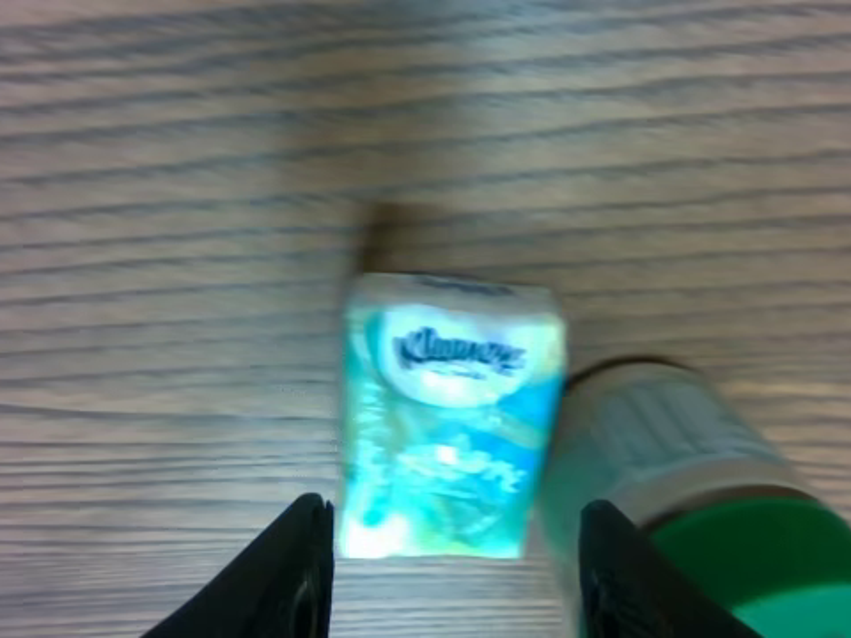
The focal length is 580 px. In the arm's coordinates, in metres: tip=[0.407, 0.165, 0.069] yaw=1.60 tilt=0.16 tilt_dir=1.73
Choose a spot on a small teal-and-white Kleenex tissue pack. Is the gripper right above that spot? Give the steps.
Small teal-and-white Kleenex tissue pack: at (454, 357)
Where the gripper would land: (444, 399)
Offset right in the picture ≈ 0.003 m
Offset up in the picture ≈ 0.010 m
Picture right, in the arm's axes = (cos(yaw), sin(yaw)) = (cos(1.60), sin(1.60)) = (-0.029, 1.000)
Picture up, in the arm's axes = (-sin(yaw), cos(yaw)) = (-1.000, -0.029)
Move = offset right * picture right + offset up * picture up = 0.003 * (-0.029, 1.000) + 0.010 * (-1.000, -0.029) = (-0.010, 0.003) m
Target = tip + move = (0.407, 0.165) + (-0.010, 0.003) = (0.397, 0.168) m
Length of the move = sqrt((-0.010)^2 + 0.003^2) = 0.010 m
Lined up (within 0.02 m)? 0.010 < 0.02, so yes
